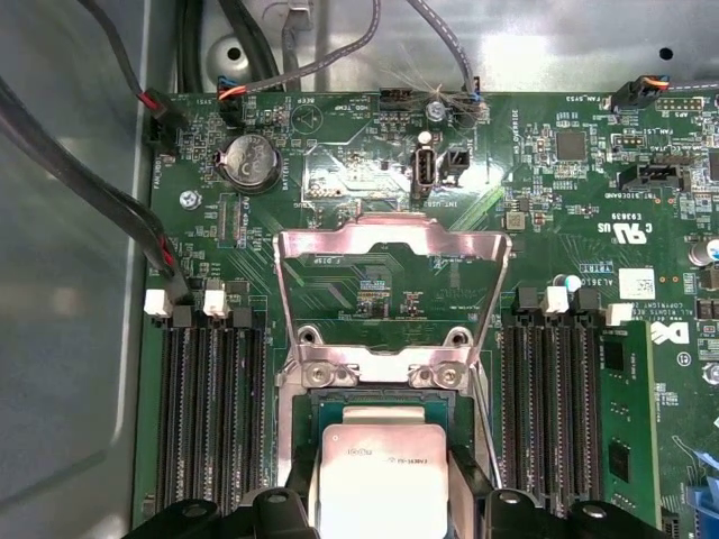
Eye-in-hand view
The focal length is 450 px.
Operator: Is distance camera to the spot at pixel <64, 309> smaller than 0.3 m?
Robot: yes
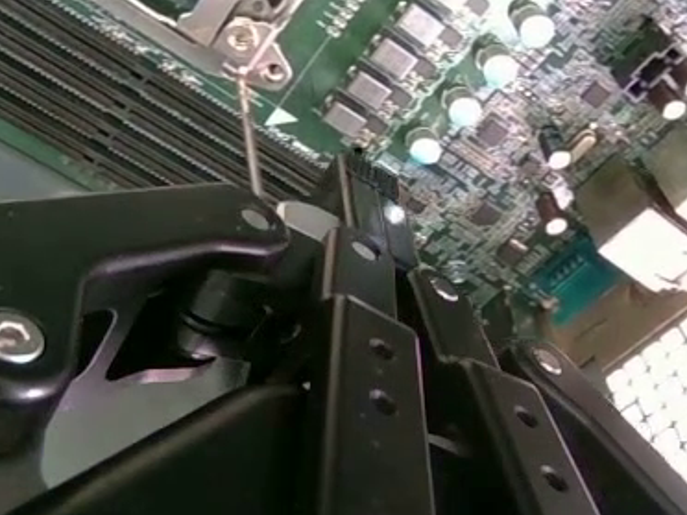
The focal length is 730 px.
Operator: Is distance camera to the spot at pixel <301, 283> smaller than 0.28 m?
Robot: yes
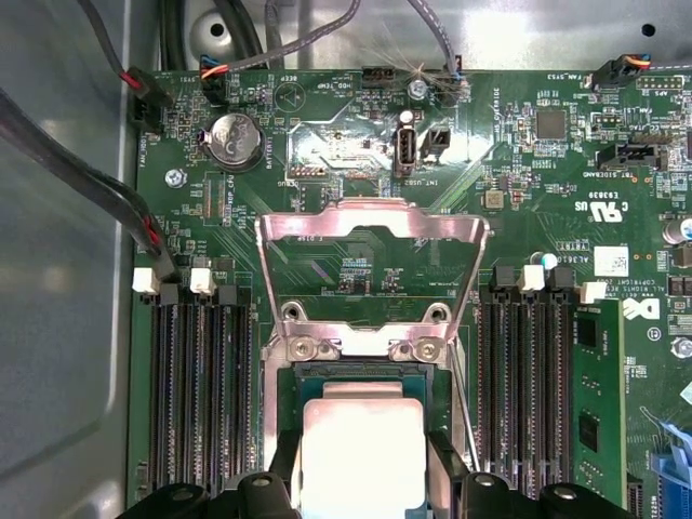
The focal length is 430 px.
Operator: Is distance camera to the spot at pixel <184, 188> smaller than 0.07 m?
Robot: no
